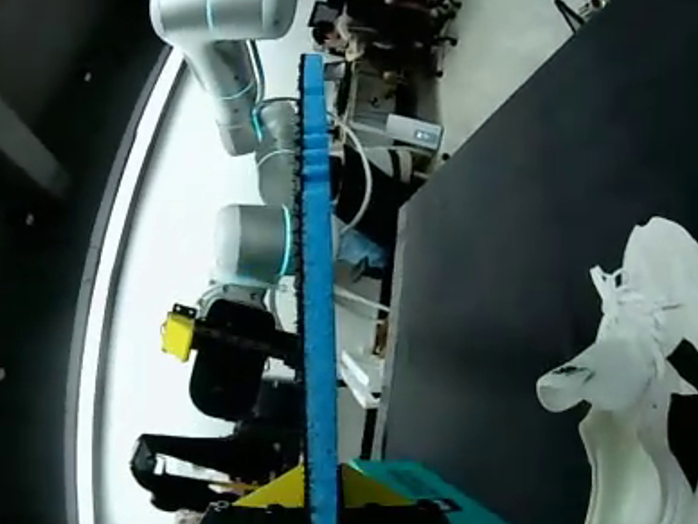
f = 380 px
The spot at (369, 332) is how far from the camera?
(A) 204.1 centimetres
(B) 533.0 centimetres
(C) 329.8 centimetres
(C)

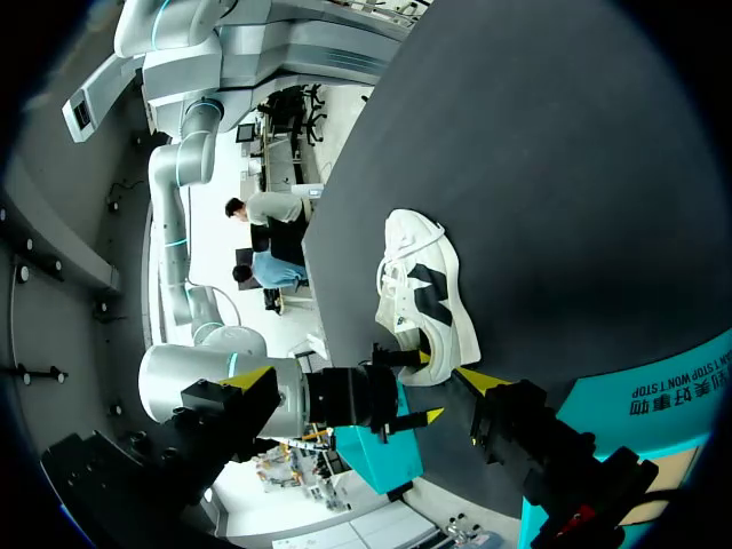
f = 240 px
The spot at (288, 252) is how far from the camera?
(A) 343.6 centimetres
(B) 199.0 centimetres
(B)

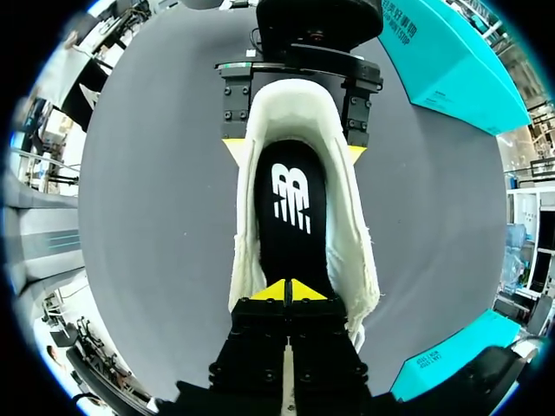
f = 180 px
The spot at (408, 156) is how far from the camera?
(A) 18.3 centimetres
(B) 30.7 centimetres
(A)

